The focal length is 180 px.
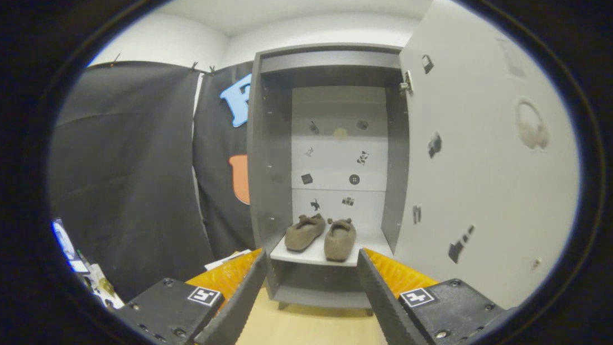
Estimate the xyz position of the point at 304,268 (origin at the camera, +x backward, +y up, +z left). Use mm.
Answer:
(-616, -425, 10)

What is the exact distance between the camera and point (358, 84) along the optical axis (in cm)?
53.4

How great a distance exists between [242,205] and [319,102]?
745mm

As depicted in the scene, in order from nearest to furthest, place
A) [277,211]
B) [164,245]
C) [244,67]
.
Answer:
[277,211] < [164,245] < [244,67]

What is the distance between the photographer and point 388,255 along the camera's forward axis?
40.2 cm

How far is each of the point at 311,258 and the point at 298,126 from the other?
20.09 inches

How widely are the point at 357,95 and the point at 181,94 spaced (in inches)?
43.12

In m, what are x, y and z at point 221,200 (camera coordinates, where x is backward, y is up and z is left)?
(-1.008, -0.182, 0.511)

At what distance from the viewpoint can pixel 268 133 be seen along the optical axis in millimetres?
481

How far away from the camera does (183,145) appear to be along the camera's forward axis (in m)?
0.95

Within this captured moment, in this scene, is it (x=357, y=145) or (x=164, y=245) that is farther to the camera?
(x=164, y=245)

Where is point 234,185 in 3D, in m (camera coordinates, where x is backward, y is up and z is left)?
(-0.994, -0.080, 0.413)

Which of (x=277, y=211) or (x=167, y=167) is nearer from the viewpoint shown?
(x=277, y=211)

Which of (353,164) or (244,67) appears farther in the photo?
(244,67)

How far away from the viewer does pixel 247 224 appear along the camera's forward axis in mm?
985

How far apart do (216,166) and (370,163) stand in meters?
0.86

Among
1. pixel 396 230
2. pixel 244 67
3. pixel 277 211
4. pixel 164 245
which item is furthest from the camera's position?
pixel 244 67

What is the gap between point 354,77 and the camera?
1.482 feet

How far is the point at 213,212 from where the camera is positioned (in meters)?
1.03

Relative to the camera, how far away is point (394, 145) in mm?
493

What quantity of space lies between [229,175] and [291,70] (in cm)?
79.2

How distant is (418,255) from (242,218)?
0.95 m

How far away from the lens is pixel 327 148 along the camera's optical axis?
2.114 feet
